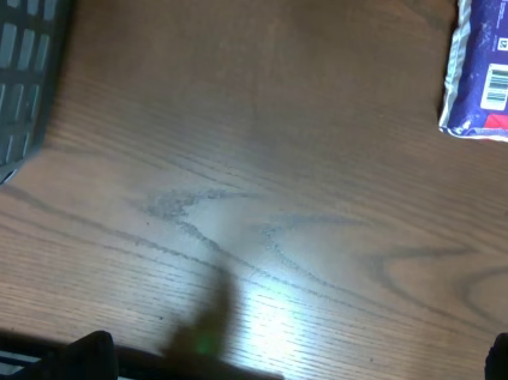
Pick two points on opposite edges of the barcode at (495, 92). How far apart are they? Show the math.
True size ≈ 3.3 cm
Opposite edges: (492, 109), (502, 65)
Apparent size = √((502 − 492)² + (109 − 65)²) = 45 px
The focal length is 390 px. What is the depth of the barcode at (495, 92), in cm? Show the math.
Distance from the camera = focal length × true size ÷ apparent size = 390 × 3.3 ÷ 45 = 28.6 cm
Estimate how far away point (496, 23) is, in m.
0.285
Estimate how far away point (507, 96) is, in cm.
29.5
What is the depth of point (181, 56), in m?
0.327
